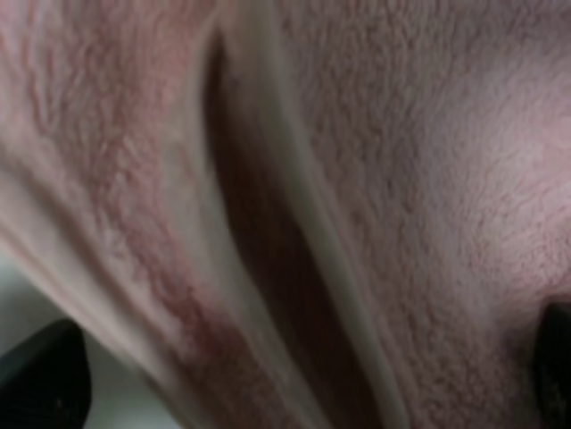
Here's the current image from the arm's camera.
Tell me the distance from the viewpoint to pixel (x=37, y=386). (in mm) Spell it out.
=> Eighty-nine millimetres.
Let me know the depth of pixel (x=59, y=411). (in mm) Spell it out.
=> Ninety-six millimetres.
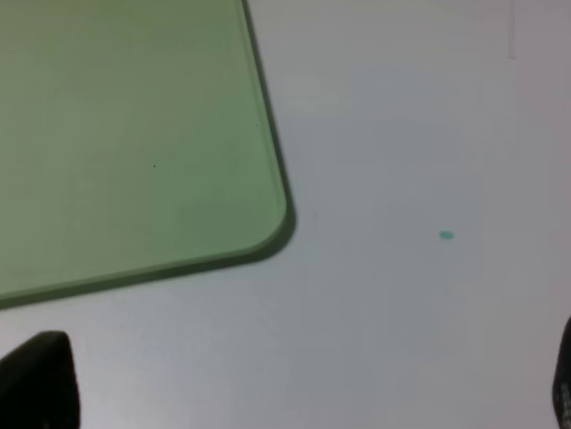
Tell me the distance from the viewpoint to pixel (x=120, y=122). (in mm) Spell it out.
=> Four hundred sixty-one millimetres.
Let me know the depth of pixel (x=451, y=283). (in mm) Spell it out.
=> Three hundred eighty-four millimetres.
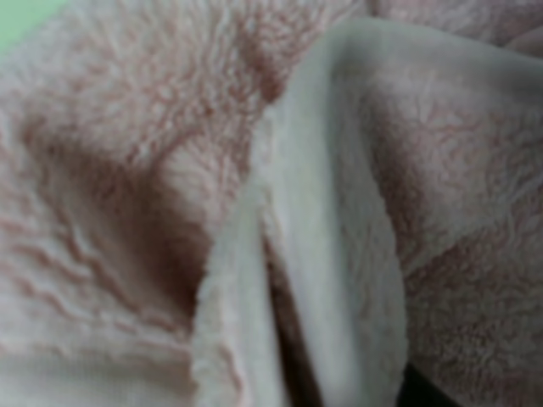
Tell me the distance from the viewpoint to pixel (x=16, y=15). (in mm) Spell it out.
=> One hundred sixty-six millimetres.
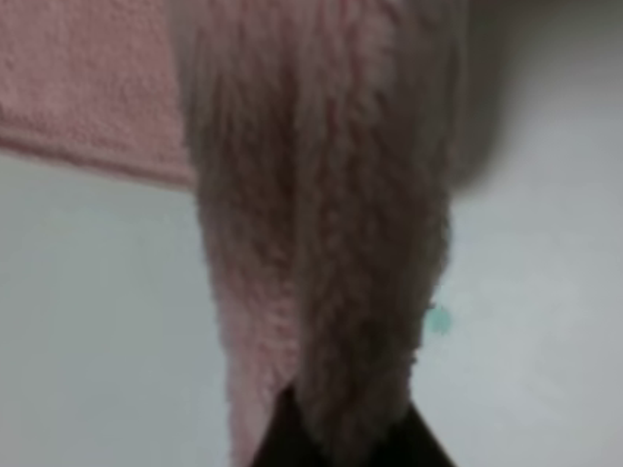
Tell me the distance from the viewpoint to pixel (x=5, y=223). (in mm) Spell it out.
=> Two hundred eighty-four millimetres.
